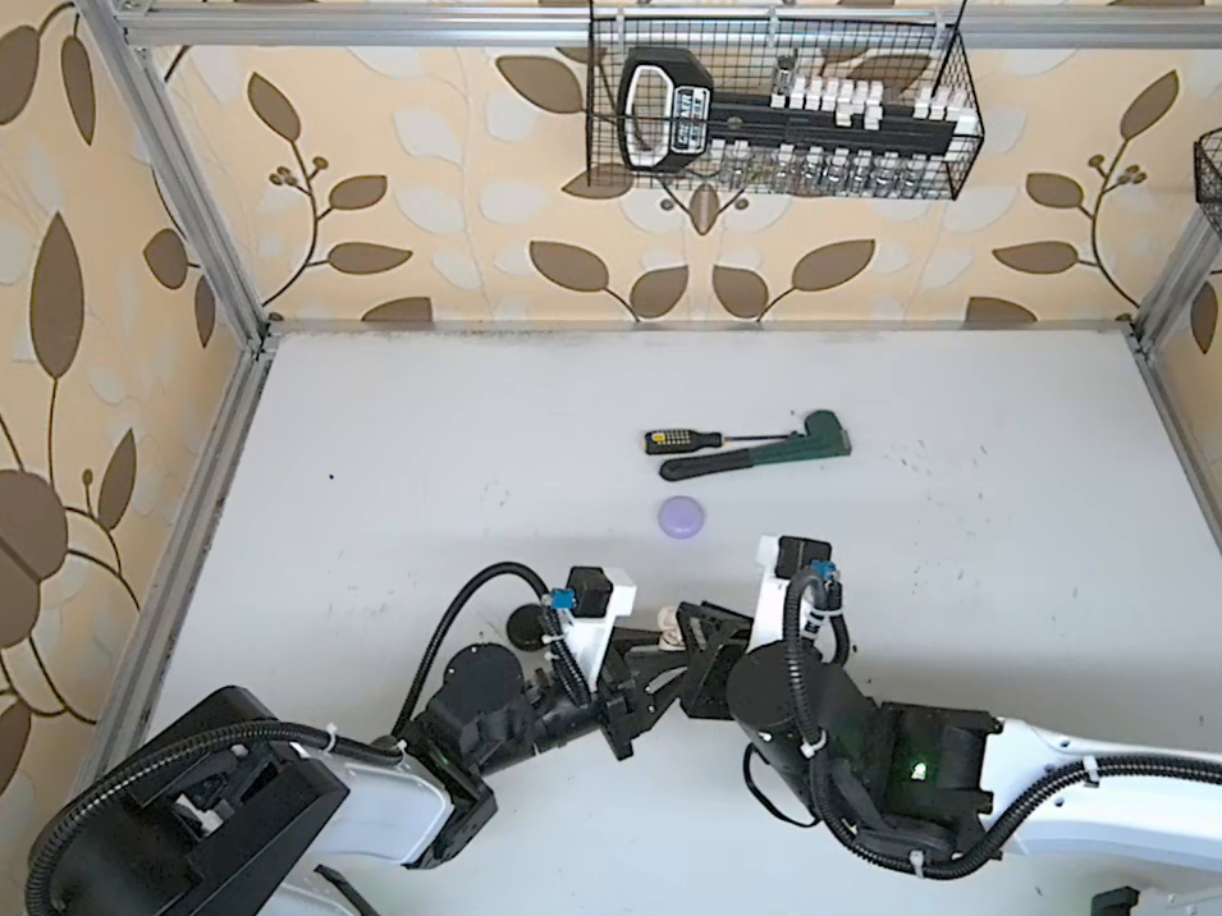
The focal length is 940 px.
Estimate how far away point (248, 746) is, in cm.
51.5
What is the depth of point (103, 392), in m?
0.946
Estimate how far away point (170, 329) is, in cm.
111.1
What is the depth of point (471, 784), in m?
0.689
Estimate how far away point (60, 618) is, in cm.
88.3
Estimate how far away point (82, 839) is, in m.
0.436
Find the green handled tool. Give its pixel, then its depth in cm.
(698, 453), 109.1 cm
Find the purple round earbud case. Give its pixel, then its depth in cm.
(681, 516), 104.0 cm
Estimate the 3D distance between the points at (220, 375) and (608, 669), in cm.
78.4
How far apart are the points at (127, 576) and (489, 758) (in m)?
0.545
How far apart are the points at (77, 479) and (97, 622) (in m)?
0.141
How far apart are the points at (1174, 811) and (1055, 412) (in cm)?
72.2
